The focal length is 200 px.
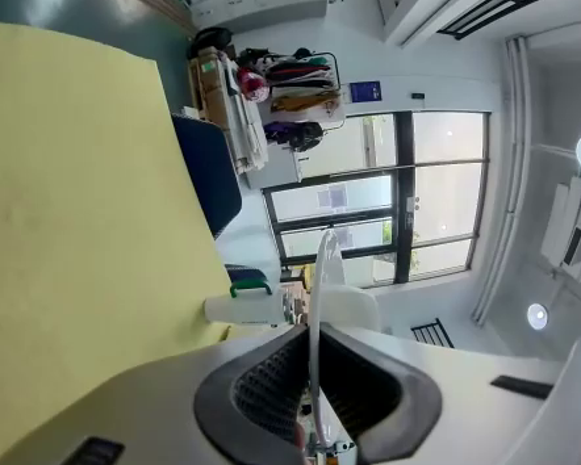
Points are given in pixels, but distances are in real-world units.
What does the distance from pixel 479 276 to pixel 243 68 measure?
5.983 meters

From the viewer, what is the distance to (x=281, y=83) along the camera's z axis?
209.1 centimetres

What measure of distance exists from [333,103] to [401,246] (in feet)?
9.919

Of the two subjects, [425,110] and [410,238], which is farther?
[410,238]

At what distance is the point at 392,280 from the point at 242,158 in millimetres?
4012

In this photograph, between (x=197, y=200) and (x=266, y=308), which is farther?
(x=197, y=200)

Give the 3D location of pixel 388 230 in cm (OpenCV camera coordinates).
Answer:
(193.9, -3.5, 367.1)

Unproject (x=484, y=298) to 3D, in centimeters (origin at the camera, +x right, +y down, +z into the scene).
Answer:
(464.7, 165.7, 343.4)

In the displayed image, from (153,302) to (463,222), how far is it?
5032 mm

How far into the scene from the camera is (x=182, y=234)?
478 millimetres

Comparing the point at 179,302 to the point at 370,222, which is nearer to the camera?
the point at 179,302

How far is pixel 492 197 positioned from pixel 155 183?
197.57 inches

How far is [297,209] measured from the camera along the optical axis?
12.057ft

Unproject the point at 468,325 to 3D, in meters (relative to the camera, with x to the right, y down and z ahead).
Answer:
(4.567, 2.466, 3.758)

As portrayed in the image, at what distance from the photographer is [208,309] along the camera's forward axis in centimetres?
50.7

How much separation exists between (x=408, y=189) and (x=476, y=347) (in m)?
4.232

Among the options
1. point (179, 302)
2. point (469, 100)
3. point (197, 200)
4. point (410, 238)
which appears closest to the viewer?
point (179, 302)

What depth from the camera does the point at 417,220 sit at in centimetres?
348.3

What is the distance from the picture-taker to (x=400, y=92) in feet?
7.754

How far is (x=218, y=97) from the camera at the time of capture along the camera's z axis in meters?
1.632

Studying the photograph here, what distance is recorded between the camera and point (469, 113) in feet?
8.129

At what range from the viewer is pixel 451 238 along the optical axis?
3.563 metres

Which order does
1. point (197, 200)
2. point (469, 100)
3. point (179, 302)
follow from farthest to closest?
point (469, 100) → point (197, 200) → point (179, 302)
